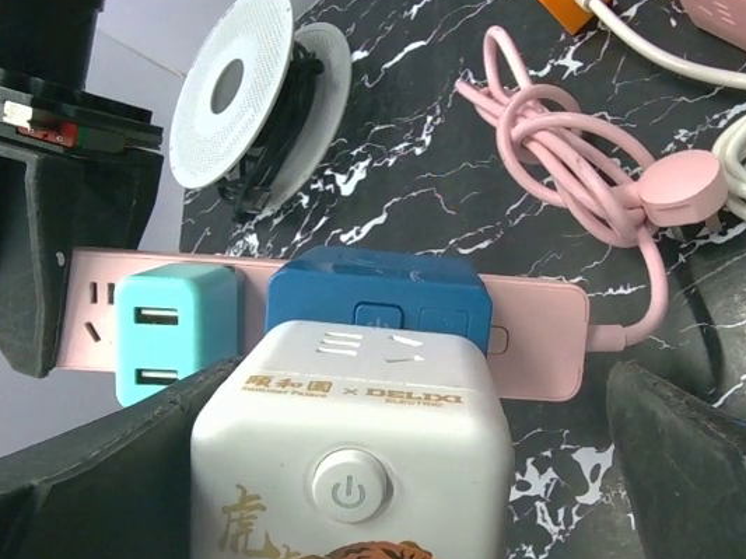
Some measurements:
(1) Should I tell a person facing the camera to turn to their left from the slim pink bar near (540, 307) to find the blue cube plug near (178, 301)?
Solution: no
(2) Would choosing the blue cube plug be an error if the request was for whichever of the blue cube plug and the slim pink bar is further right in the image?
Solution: yes
